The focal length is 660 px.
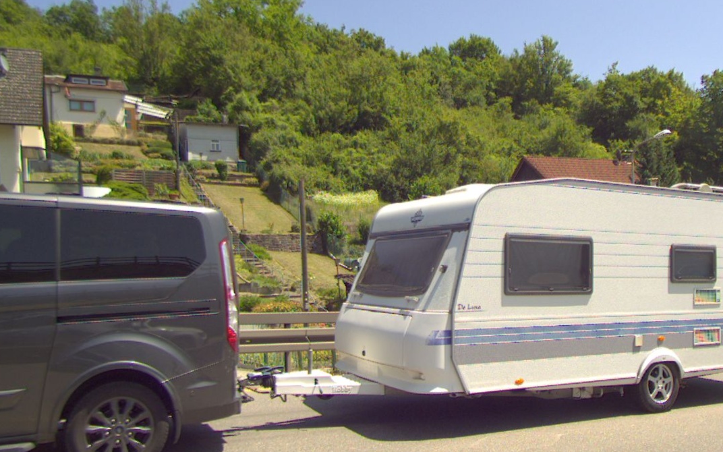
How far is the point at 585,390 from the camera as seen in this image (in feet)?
24.6

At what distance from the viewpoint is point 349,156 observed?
2210 inches

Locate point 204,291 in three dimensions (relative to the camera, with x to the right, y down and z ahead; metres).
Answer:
(-1.18, 0.49, 5.17)

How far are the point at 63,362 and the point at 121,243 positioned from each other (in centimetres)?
89

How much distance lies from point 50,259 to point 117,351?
2.49ft

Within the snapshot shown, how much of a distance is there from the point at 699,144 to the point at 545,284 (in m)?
78.8

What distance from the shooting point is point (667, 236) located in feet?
23.6

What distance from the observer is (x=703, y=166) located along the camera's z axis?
75735 millimetres

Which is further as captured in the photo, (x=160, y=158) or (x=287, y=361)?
(x=160, y=158)

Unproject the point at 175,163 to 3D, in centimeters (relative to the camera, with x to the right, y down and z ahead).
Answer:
(-1257, -403, 4711)

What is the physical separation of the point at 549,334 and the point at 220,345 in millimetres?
3187

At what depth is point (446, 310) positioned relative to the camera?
23.4 ft

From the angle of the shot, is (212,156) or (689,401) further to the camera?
(212,156)

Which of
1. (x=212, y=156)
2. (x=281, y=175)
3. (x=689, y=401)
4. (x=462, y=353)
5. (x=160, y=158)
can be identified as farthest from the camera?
(x=212, y=156)

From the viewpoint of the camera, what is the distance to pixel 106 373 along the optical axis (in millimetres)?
4868

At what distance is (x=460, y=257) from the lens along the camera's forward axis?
7.89 metres

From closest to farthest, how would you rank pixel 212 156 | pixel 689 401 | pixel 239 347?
pixel 239 347, pixel 689 401, pixel 212 156

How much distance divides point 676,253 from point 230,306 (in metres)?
5.00

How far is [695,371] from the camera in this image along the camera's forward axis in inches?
291

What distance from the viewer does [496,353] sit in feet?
20.7

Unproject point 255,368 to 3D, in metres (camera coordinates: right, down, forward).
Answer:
(-0.86, 1.13, 5.51)

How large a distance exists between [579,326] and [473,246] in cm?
159
